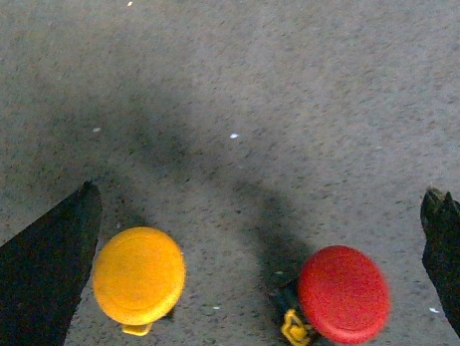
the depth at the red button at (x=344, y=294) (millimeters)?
160 mm
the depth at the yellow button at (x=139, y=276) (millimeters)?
157 mm
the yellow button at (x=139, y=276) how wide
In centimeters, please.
3.9 cm
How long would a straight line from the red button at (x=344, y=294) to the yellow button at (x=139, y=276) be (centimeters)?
8.3 cm
